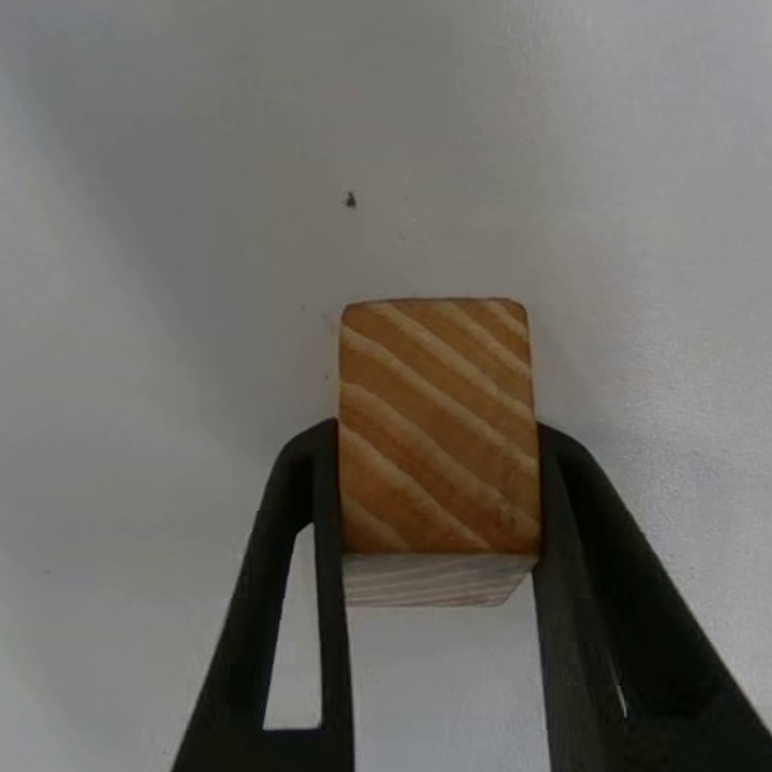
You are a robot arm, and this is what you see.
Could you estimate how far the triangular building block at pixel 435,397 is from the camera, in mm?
Somewhere near 105 millimetres.
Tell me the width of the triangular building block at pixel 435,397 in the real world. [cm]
It measures about 2.3 centimetres.
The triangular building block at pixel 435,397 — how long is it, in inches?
close to 1.6 inches
